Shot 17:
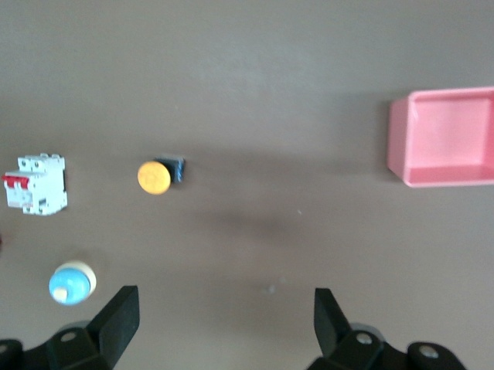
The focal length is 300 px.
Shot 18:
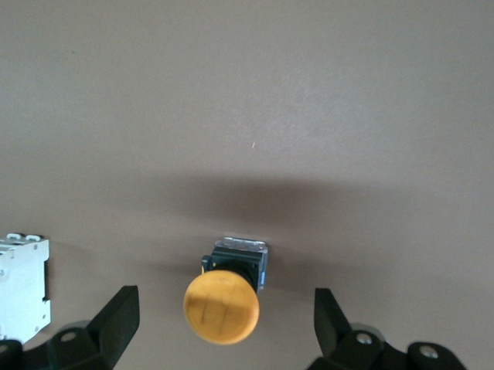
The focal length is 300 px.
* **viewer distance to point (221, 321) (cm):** 14.4
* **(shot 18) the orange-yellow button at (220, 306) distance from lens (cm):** 14.4
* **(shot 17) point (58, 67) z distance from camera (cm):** 40.9
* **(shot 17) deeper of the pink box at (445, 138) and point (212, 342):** point (212, 342)
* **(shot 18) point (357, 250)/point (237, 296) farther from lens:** point (357, 250)
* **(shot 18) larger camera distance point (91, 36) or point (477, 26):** point (91, 36)
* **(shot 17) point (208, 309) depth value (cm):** 48.4
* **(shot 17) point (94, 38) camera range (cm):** 39.8
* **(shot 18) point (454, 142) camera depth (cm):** 20.1
